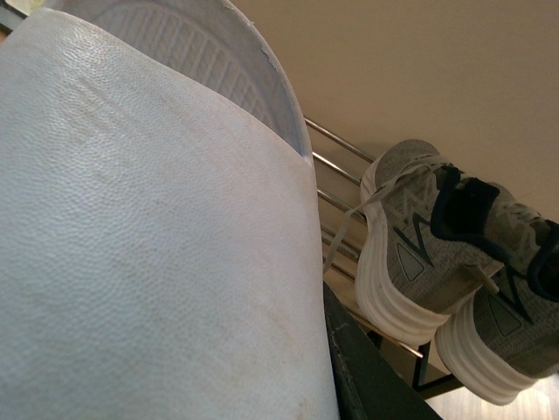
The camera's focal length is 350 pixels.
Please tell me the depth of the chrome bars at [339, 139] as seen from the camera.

18.7 in

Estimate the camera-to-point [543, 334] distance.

8.6 in

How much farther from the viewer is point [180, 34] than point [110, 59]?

1.2 in

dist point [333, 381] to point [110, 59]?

2.9 in

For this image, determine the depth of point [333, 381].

2.6 in

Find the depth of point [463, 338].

9.7 in

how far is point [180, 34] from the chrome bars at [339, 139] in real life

15.7 in

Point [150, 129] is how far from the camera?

2.4 in

